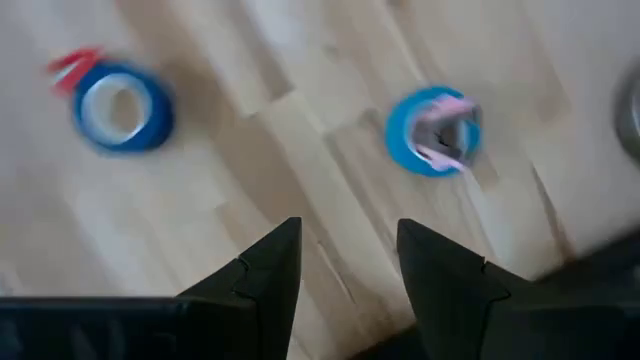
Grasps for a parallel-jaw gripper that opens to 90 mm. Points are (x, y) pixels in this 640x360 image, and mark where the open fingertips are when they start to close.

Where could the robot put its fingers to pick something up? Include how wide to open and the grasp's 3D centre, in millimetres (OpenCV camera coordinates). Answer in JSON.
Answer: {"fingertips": [[113, 158], [135, 59]], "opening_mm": 78, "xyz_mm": [-153, -57, 248]}

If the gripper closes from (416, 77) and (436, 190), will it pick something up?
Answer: Yes

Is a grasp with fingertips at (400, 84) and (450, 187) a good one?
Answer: Yes

